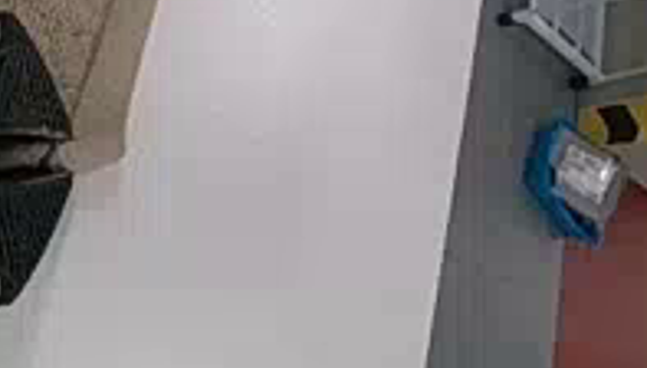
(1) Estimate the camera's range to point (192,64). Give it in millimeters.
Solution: Approx. 230 millimeters
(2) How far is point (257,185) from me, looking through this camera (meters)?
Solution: Approx. 0.245 meters
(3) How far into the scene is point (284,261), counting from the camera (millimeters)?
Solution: Approx. 250 millimeters
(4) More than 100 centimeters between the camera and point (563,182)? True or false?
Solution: True
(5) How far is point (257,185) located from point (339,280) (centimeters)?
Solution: Approx. 5.0 centimeters
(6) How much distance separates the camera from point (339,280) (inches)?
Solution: Approx. 10.5 inches
